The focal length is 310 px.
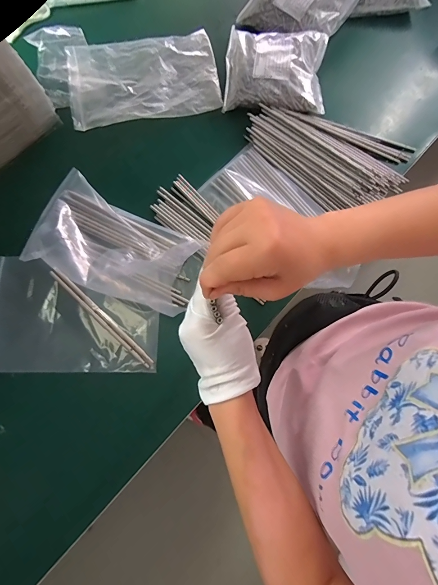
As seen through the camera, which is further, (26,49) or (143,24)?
(143,24)

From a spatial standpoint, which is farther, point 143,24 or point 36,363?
point 143,24

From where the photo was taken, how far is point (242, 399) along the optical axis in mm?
294

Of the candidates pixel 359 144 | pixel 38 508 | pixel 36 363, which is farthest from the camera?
pixel 38 508

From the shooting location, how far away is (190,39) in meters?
0.63

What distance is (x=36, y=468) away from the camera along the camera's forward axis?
1.18 m

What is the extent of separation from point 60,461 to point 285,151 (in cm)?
134.2

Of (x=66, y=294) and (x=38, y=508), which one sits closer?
(x=66, y=294)

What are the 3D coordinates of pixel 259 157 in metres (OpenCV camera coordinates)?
(0.076, -0.253, 0.584)

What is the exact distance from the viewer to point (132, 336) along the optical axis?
0.53 meters

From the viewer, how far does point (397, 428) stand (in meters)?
0.21

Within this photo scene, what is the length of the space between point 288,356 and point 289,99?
475mm

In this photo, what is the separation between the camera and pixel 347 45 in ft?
2.27

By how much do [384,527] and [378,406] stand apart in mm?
88

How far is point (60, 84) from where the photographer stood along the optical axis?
60.4 cm

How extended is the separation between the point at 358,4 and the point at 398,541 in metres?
0.86

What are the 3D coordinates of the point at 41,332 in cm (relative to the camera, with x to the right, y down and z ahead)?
(-30.0, 6.7, 53.4)

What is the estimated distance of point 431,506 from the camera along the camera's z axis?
172mm

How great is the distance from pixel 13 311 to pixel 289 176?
53.9 centimetres

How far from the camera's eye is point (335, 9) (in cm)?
61.3

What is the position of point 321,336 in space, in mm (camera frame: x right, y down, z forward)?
(134, 58, 410)

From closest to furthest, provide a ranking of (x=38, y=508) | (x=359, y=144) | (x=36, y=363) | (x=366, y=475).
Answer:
(x=366, y=475) < (x=36, y=363) < (x=359, y=144) < (x=38, y=508)

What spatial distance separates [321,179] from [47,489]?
1384 mm
